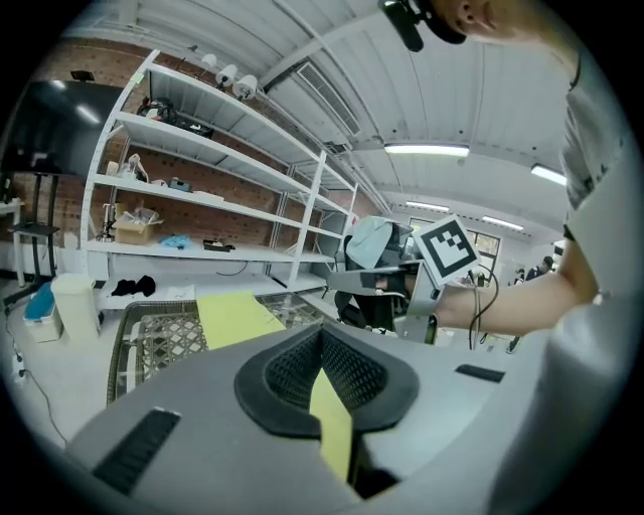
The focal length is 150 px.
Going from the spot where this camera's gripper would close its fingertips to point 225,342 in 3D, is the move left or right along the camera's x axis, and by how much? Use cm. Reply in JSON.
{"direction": "left", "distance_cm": 21.9}

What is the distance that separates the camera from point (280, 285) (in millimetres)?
1949

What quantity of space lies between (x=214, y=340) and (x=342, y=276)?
32.4 centimetres

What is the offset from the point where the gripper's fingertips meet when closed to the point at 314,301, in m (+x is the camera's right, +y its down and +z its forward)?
(-0.073, 0.664, 2.065)

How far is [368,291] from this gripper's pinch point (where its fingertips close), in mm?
85

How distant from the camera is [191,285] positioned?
1.126 m

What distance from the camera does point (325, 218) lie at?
9.417ft

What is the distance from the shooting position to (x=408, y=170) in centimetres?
289.1

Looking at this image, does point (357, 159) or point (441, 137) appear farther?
point (357, 159)

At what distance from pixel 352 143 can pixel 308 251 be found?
90.82 inches

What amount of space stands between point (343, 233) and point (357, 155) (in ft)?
6.162

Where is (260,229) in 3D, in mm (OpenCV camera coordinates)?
(-832, -327, 2056)

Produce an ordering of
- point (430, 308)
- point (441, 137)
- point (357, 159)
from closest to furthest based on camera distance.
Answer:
point (430, 308) < point (441, 137) < point (357, 159)

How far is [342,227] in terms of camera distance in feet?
8.677

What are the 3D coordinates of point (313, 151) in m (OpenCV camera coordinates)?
(-0.094, -1.775, 2.357)

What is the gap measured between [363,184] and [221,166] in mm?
3146

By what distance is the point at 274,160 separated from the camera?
188.4cm

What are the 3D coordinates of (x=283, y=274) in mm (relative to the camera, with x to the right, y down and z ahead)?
(-574, 344, 2390)

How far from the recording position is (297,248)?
5.971 feet

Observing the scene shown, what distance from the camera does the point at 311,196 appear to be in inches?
69.20

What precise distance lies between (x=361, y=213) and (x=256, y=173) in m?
3.614

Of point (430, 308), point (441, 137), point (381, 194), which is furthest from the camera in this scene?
point (381, 194)

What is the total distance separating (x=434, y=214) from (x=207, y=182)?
254.39 inches

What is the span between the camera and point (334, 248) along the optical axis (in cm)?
272.7

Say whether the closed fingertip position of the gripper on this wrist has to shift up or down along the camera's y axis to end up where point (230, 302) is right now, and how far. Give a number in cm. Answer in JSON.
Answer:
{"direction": "down", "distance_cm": 10.6}

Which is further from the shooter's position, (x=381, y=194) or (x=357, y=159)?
(x=381, y=194)

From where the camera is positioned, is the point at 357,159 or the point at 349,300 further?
the point at 357,159
